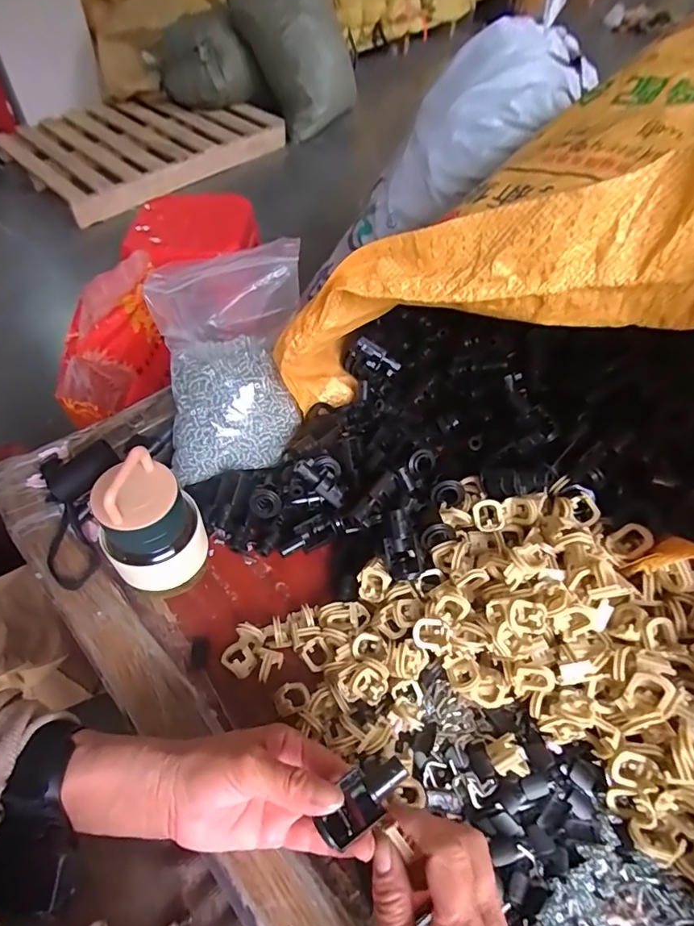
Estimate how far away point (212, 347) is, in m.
0.429
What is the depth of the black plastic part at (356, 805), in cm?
24.6
